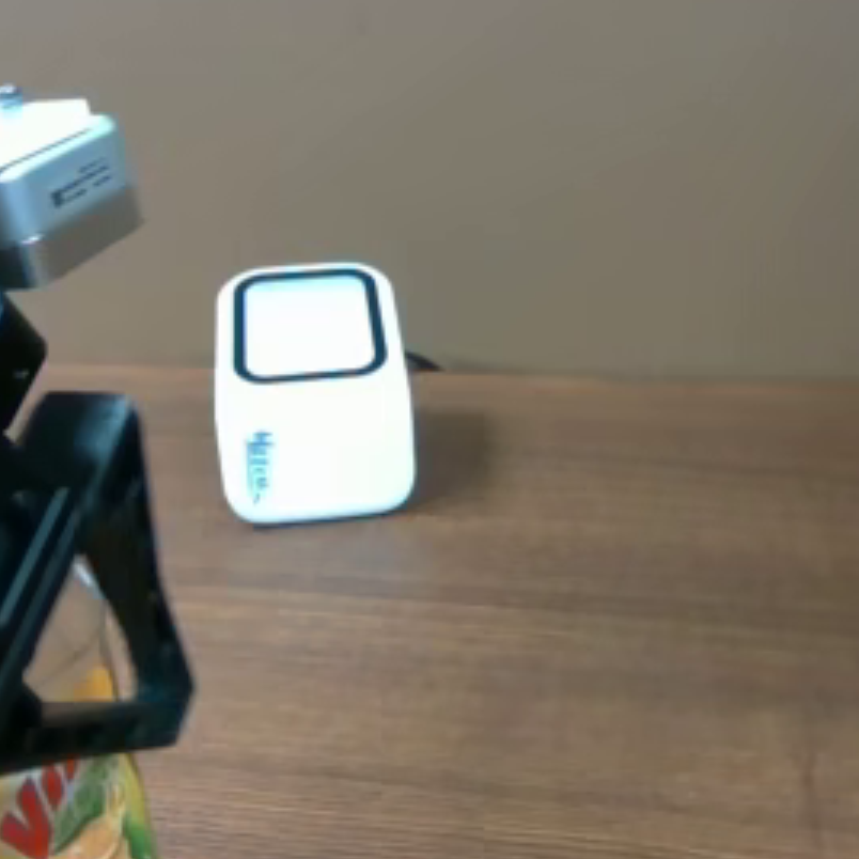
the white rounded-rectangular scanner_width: 88 millimeters
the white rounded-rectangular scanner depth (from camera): 503 millimeters
